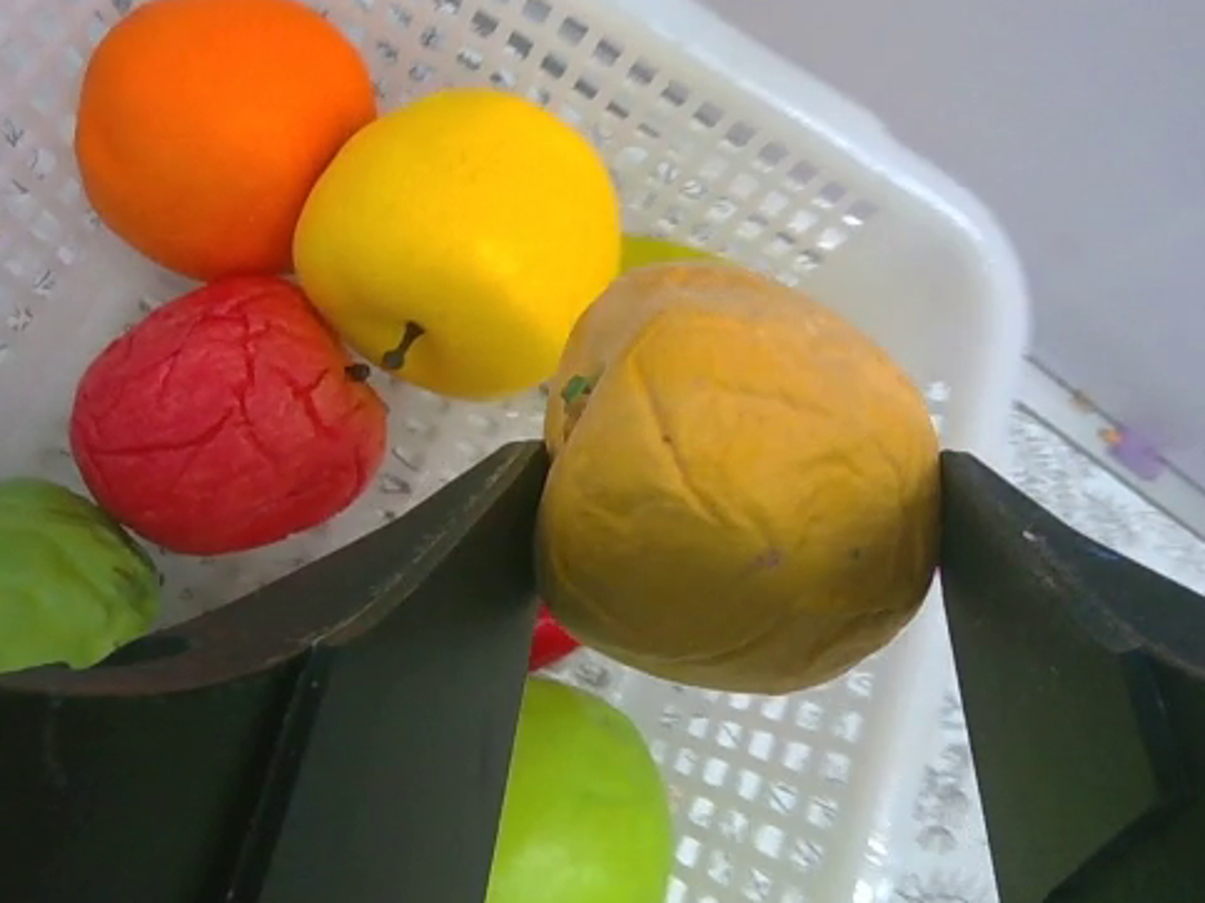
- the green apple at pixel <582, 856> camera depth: 22 cm
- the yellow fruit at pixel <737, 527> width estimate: 5 cm
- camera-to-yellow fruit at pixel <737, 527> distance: 11 cm
